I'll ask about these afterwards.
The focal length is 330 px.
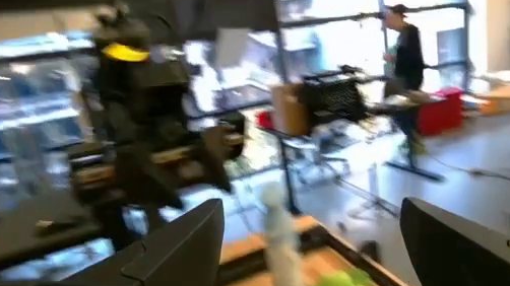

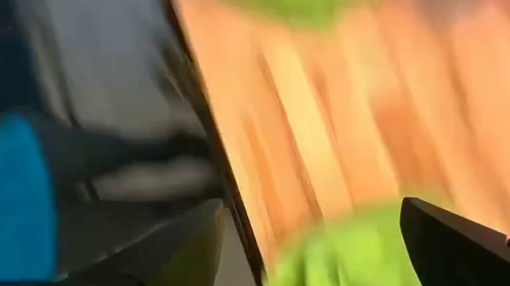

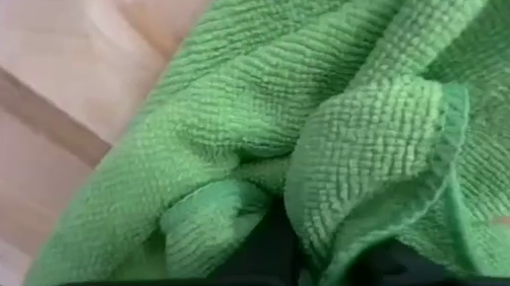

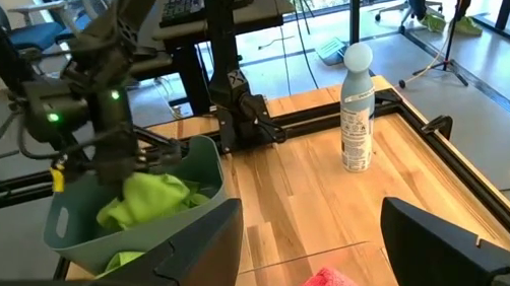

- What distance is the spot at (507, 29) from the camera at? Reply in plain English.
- Close to 2.82 m.
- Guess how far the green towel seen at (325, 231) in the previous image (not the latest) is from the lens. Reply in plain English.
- About 0.08 m from the camera.
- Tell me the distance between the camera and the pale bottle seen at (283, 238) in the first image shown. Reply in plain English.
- 0.57 m, roughly.
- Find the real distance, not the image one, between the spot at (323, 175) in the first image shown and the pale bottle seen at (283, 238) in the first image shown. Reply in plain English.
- Close to 3.27 m.
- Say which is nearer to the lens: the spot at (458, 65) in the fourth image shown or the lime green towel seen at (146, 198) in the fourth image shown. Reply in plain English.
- Going with the lime green towel seen at (146, 198) in the fourth image shown.
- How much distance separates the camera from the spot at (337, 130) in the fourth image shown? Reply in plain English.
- The depth is 0.76 m.
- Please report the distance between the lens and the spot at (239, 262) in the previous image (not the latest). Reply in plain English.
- Close to 0.06 m.
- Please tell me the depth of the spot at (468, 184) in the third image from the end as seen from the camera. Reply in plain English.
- It's about 0.28 m away.
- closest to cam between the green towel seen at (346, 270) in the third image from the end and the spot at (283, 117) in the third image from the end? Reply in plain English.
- The green towel seen at (346, 270) in the third image from the end.
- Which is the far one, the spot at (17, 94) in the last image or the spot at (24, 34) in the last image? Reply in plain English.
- The spot at (24, 34) in the last image sits farther back.
